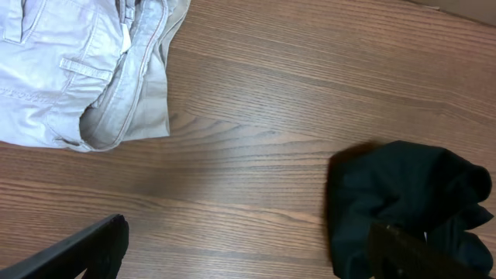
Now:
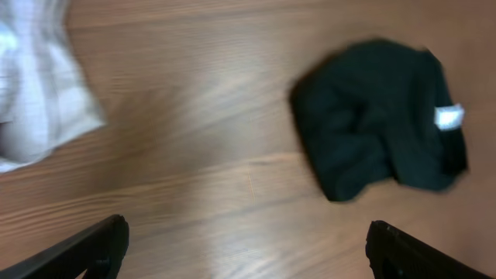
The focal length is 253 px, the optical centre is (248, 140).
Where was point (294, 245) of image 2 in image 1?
out of view
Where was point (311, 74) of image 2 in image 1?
[356, 152]
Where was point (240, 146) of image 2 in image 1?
[275, 194]
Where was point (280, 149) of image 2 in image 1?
[307, 209]
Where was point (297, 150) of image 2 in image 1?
[321, 215]
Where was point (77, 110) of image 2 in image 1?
[155, 117]
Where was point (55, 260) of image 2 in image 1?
on the gripper
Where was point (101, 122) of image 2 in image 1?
[166, 133]
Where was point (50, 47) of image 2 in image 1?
[153, 58]
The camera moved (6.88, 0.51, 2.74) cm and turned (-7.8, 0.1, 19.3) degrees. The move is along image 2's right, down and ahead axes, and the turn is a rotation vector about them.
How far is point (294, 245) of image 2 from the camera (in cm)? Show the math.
Same point in image 1: out of view, so can't triangulate
Estimated depth ~ 40.7 cm
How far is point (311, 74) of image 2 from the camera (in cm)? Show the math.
Same point in image 1: (356, 152)
Lens distortion: small
Without the rotation = (356, 152) rotated by (7.8, -0.1, -19.3) degrees = (349, 81)
Parallax in x = 349 - 311 = 38 px
Pixels from centre = 349 - 248 = 101 px
Depth = (focal length * move right - pixels from centre * move ahead) / parallax = (253 * 6.88 - 101 * 2.74) / 38 = (1740.64 - 276.74) / 38 = 1463.9 / 38 = 38.5 cm
